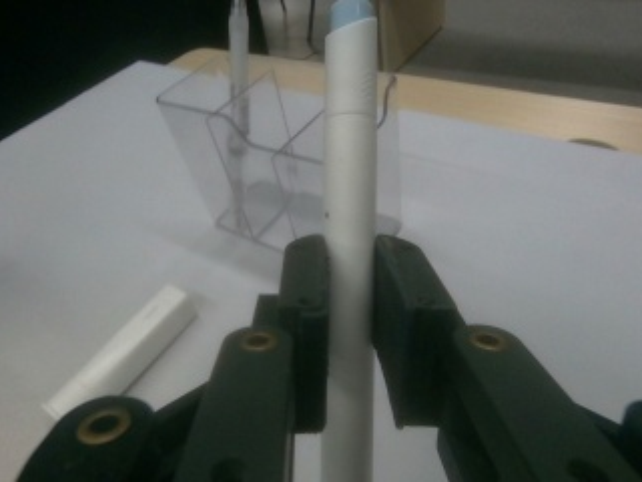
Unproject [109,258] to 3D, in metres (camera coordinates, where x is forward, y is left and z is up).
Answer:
(0.315, 0.155, -0.013)

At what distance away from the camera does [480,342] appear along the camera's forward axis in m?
0.069

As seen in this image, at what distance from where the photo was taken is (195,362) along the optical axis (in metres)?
0.242

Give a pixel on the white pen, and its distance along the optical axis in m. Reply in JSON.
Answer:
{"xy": [348, 201], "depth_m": 0.088}

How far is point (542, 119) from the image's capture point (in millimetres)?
387

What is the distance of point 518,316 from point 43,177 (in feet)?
1.397

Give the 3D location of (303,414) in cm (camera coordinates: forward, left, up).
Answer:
(7.4, 0.3, -3.0)

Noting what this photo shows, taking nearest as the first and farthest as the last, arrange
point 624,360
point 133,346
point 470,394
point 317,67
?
point 470,394
point 624,360
point 133,346
point 317,67

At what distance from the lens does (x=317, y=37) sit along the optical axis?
222.2 cm

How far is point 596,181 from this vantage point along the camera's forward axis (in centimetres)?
29.3

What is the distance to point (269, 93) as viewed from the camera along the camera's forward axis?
0.263 m

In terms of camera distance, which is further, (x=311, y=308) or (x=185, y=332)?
(x=185, y=332)

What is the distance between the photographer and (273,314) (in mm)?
82

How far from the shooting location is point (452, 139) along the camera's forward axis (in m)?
0.350

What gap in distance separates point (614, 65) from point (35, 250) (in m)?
2.029

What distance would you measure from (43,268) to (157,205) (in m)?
0.095

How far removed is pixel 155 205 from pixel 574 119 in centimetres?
36.4

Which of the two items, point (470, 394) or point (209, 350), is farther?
point (209, 350)
